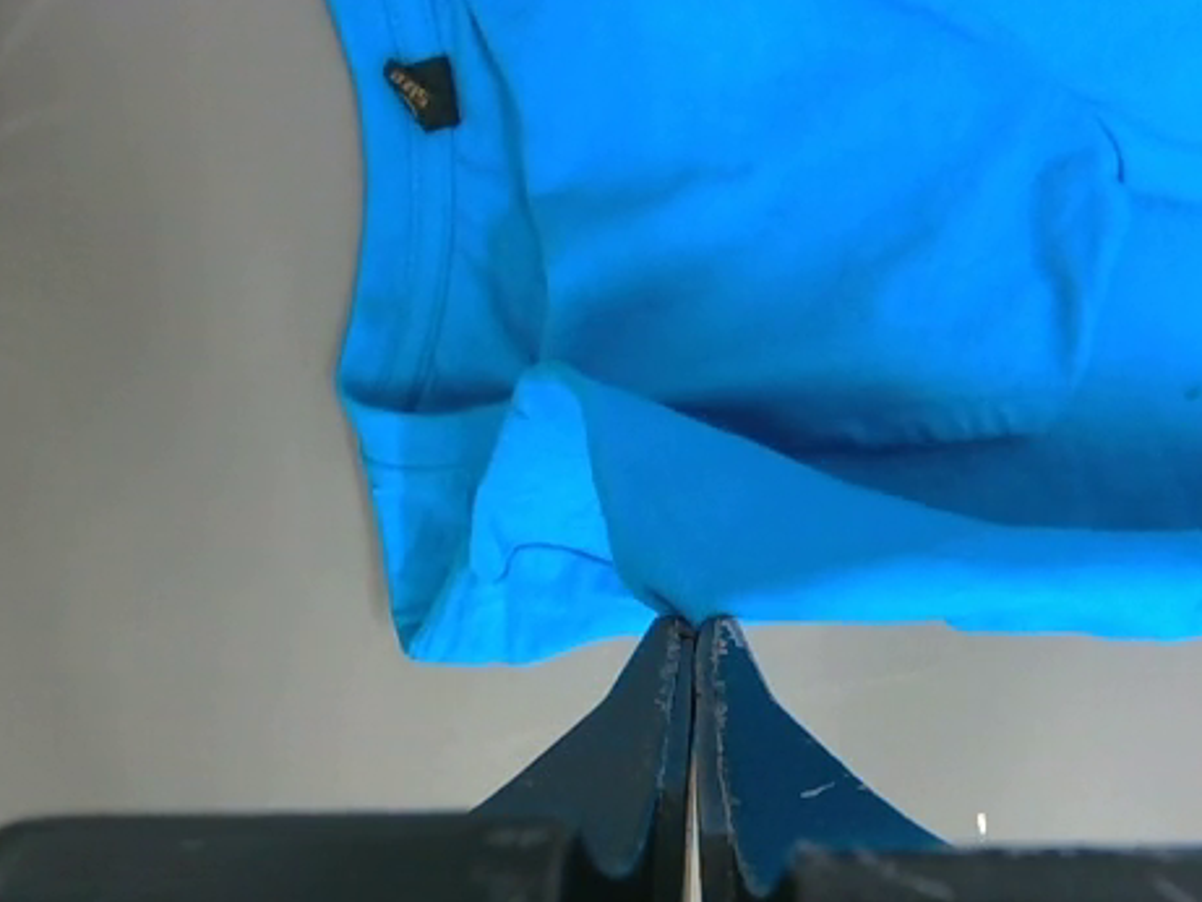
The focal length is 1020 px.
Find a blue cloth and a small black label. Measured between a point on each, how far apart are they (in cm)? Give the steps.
Blue cloth: at (973, 256), depth ≈ 29.1 cm
Small black label: at (423, 82), depth ≈ 24.8 cm
Offset across the image ≈ 15.0 cm
Depth offset = 29.1 − 24.8 = 4.3 cm
Distance = √(offset across the image² + depth offset²) = √(15.0² + 4.3²) = 15.6 cm
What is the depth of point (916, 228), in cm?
28.5
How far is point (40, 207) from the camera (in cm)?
24.4
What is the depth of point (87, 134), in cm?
24.1
